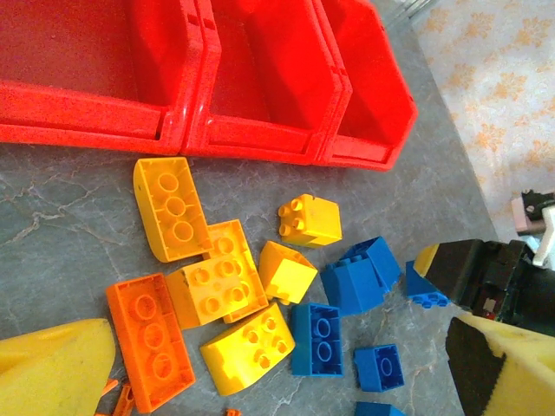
Question: Is the 20 millimetres opening of the gripper too small for the yellow lego at (239,355)? Yes or no?
Answer: Yes

Question: How should the yellow lego at (239,355) be displaced, using the camera's left/right, up/down and forward/back directions, so that it sits where the blue lego at (316,357) is?
Answer: 50 millimetres right, then 15 millimetres down, then 32 millimetres forward

